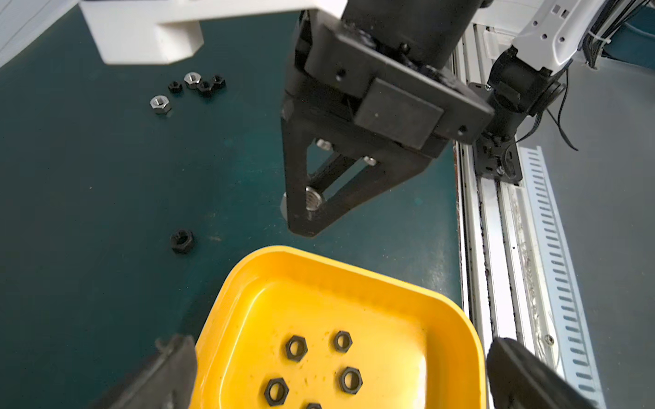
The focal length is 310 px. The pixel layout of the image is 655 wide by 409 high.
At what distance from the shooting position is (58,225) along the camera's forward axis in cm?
37.4

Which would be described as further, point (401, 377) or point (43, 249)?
point (43, 249)

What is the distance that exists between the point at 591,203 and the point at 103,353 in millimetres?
633

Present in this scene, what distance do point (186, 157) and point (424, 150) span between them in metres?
0.39

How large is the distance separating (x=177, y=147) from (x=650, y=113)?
837mm

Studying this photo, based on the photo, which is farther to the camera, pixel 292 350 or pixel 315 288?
pixel 315 288

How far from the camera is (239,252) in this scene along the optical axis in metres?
0.38

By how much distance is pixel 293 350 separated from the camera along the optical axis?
0.33 meters

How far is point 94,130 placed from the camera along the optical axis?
1.443ft

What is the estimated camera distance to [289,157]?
13.5 centimetres

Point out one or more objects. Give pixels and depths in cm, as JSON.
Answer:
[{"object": "worktop", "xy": [46, 271], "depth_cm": 35.1}]

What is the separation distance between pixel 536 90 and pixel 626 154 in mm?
257

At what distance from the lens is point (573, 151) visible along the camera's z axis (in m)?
0.49

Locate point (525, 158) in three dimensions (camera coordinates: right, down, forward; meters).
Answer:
(0.315, -0.069, 0.476)

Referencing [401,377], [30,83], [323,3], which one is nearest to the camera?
[323,3]

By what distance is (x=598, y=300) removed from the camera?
377 mm

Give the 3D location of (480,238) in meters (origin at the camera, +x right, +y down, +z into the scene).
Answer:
(0.203, 0.040, 0.409)

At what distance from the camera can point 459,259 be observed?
39.3 cm
